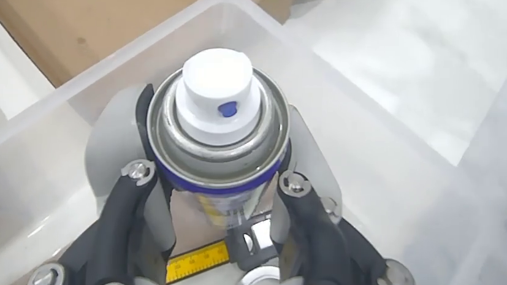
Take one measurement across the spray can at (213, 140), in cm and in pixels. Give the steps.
Physical size ≈ 5.2 cm
Edge pixels: (173, 184), (272, 80)
Size in pixels = √((272 - 173)² + (184 - 80)²) = 144 px
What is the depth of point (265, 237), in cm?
19.6
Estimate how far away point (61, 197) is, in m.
0.210
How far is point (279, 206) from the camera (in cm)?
9.3
